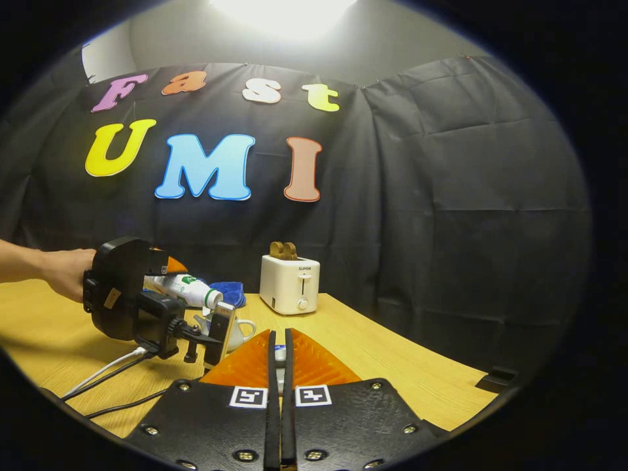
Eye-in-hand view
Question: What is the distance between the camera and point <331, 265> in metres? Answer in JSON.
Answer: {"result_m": 0.808}

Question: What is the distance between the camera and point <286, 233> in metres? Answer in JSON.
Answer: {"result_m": 0.764}

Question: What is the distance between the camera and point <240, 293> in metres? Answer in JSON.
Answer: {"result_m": 0.573}

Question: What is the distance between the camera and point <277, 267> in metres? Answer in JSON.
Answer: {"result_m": 0.528}

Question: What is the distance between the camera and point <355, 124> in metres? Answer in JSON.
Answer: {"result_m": 0.878}

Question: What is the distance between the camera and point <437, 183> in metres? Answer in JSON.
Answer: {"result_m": 0.582}

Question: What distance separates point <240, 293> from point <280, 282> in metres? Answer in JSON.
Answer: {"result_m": 0.159}

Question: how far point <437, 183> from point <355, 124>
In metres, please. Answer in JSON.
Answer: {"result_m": 0.544}

